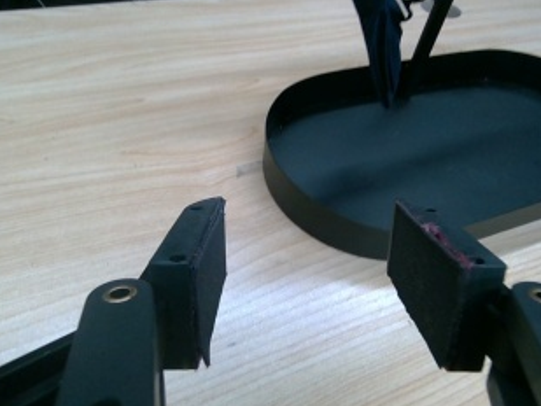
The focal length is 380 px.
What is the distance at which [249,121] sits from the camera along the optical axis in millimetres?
295

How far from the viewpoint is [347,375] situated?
7.09 inches

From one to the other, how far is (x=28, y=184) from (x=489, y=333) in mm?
256

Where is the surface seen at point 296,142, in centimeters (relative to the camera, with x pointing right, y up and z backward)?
(1.9, 4.4, -27.9)

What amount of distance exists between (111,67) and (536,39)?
46.0 cm

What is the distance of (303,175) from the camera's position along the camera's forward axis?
0.848 ft

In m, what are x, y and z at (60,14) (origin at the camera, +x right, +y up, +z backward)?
(-0.207, 0.186, -0.374)

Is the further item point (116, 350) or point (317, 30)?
point (317, 30)

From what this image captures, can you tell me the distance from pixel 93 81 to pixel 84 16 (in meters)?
0.12

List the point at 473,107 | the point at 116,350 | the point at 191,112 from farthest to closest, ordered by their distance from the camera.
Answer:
the point at 473,107 > the point at 191,112 > the point at 116,350

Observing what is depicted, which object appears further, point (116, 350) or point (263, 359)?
point (263, 359)

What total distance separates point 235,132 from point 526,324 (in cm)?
24.6

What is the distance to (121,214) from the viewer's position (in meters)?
0.23

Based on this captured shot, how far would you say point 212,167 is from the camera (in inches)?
10.23

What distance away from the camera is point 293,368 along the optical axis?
180mm

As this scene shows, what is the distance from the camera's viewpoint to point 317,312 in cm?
19.9

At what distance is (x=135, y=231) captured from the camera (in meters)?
0.22

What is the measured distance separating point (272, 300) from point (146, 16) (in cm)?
32.9

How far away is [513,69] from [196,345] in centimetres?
38.6

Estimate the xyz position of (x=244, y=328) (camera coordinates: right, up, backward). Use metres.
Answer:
(-0.013, -0.063, -0.191)

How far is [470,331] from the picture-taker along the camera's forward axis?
0.240 ft

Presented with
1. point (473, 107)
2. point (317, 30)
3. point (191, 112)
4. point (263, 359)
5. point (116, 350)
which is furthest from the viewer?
point (317, 30)
